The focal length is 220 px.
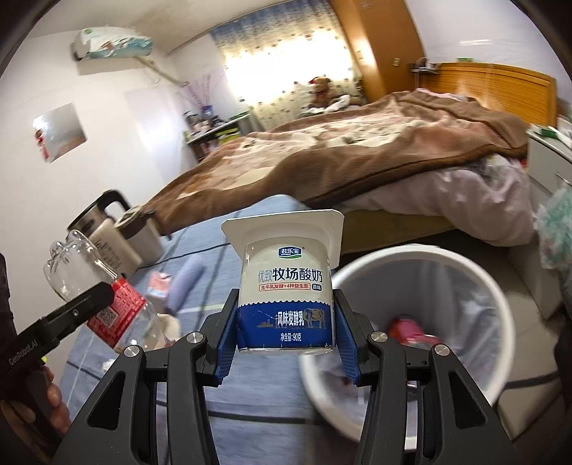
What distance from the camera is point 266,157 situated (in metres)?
1.070

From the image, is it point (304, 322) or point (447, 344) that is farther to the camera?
point (447, 344)

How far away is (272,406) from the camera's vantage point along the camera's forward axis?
168mm

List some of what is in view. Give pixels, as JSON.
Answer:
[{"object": "white trash bin", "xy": [479, 279]}]

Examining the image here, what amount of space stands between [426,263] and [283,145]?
1.139 metres

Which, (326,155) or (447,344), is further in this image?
(326,155)

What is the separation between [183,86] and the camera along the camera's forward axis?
6.997ft

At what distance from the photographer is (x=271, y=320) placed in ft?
0.284

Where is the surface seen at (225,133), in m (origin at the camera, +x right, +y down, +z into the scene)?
(-0.675, -1.228, 2.254)

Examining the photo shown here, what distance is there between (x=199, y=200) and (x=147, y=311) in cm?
65.2

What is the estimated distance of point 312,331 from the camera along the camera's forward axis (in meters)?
0.086

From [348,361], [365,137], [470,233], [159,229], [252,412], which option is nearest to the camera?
[348,361]

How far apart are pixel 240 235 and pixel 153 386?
84 mm

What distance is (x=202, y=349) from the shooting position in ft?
0.236

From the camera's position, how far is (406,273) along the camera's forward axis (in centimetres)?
26.5

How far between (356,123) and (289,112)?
1438mm

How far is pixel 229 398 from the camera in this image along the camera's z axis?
0.184 meters

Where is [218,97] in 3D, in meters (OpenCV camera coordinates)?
(-0.827, -1.809, 2.261)
